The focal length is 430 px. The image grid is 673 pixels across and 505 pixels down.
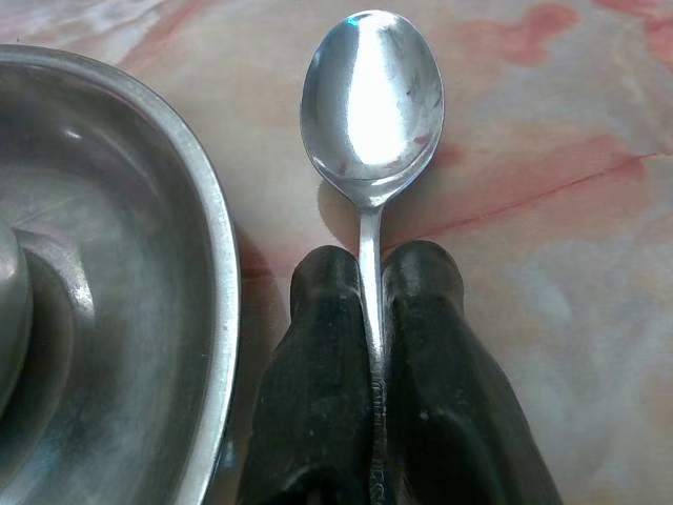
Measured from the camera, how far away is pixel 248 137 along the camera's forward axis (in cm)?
14.5

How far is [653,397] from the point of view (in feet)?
0.312

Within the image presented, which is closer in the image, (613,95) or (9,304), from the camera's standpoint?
(9,304)

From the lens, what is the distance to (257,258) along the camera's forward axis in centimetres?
11.9

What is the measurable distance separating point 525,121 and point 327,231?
7.5 centimetres

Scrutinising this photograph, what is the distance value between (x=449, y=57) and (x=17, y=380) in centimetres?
16.7

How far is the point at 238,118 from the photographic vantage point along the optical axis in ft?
0.496

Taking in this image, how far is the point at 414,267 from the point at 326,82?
0.193 ft

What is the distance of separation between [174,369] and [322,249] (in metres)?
0.046

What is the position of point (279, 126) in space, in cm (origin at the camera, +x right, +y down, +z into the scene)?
(-2.1, -4.3, 14.7)

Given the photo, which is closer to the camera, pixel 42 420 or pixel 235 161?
pixel 42 420

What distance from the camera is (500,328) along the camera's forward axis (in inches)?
4.17

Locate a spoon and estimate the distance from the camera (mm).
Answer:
(370, 95), 113 mm

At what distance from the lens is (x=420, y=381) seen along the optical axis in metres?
0.061

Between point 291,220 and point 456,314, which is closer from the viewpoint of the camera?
point 456,314

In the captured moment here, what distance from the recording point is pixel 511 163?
5.12 inches

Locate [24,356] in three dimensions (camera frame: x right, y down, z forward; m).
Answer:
(-0.079, 0.026, 0.106)

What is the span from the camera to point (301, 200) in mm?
129
